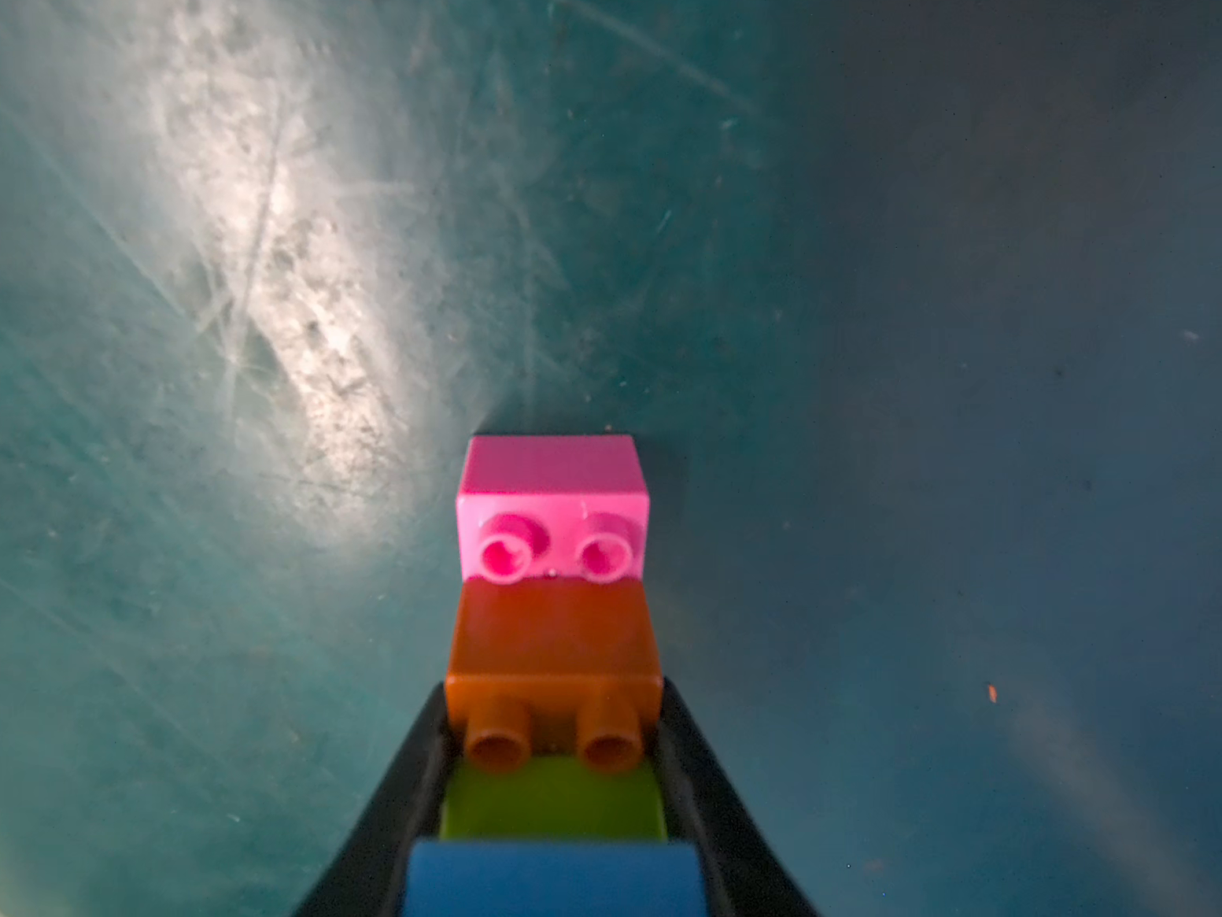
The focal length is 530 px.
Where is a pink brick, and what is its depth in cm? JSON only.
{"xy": [550, 495], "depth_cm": 8.2}
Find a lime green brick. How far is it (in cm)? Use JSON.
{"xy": [555, 800], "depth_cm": 7.2}
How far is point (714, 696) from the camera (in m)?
0.134
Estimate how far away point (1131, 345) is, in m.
0.096
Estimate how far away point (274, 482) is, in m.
0.105
